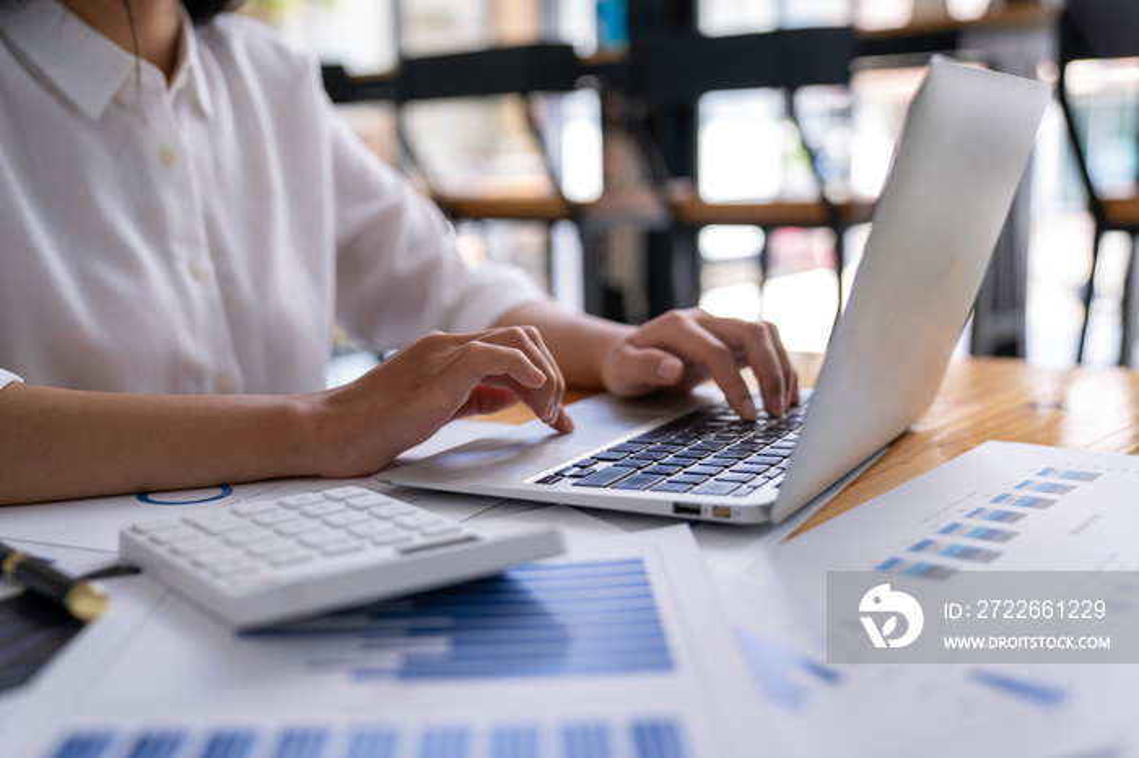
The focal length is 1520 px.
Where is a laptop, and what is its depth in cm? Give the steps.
Location: (856, 366)
Edges: (392, 483), (1047, 103)
Span in the image = √((1047 - 392)² + (483 - 103)²) = 757 px
Real span ≈ 34.1 cm
Depth = focal length × real span / span in the image = 1520 × 34.1 / 757 = 68.5 cm
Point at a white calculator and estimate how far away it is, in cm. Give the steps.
Location: (321, 552)
Edges: (126, 558), (562, 545)
Span in the image = √((562 - 126)² + (558 - 545)²) = 436 px
Real span ≈ 16.0 cm
Depth = focal length × real span / span in the image = 1520 × 16.0 / 436 = 55.8 cm
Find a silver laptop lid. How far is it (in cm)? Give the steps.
Location: (918, 267)
Edges: (785, 518), (999, 75)
Span in the image = √((999 - 785)² + (518 - 75)²) = 492 px
Real span ≈ 21.6 cm
Depth = focal length × real span / span in the image = 1520 × 21.6 / 492 = 66.7 cm
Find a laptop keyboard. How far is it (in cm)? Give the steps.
Location: (695, 456)
Edges: (536, 482), (796, 439)
Span in the image = √((796 - 536)² + (482 - 439)²) = 264 px
Real span ≈ 12.4 cm
Depth = focal length × real span / span in the image = 1520 × 12.4 / 264 = 71.4 cm
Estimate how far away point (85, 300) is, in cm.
86.5
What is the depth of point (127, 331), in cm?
87.7
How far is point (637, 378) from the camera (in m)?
0.878
